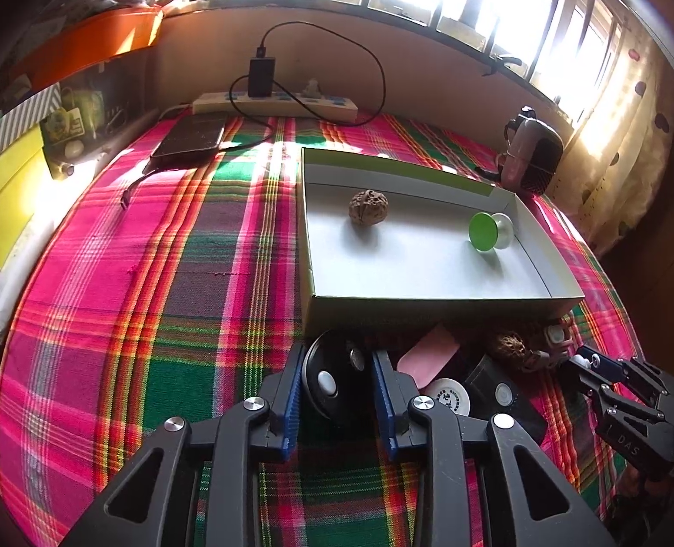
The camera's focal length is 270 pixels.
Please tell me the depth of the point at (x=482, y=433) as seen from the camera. Maybe 6.1 cm.
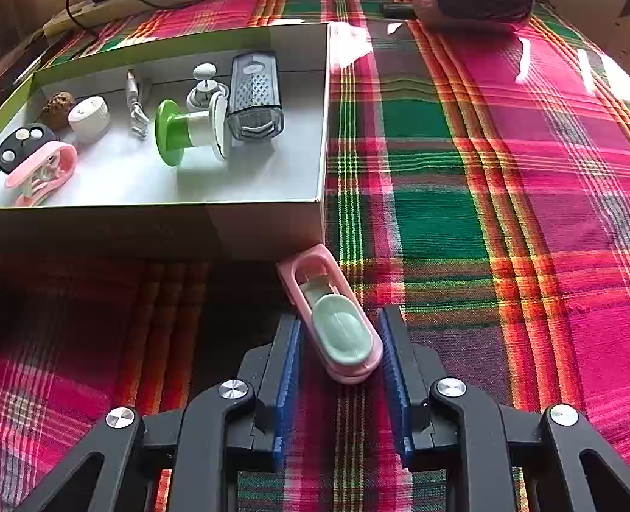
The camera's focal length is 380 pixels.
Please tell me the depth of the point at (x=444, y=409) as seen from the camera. Maybe 7.2 cm.
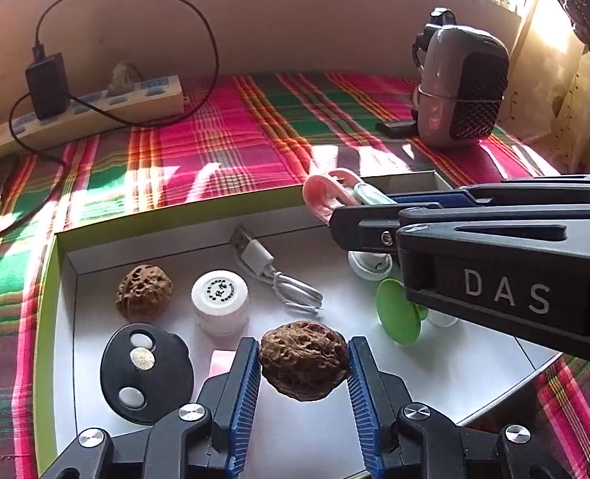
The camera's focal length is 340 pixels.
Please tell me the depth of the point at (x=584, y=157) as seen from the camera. Maybe 57.2 cm.
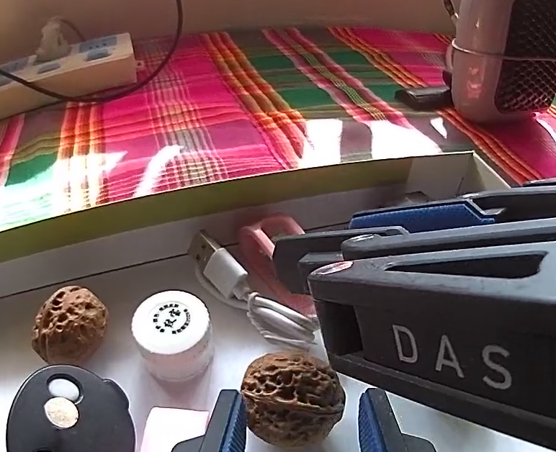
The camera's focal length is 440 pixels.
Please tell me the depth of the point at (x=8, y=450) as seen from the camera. Maybe 9.7 cm.
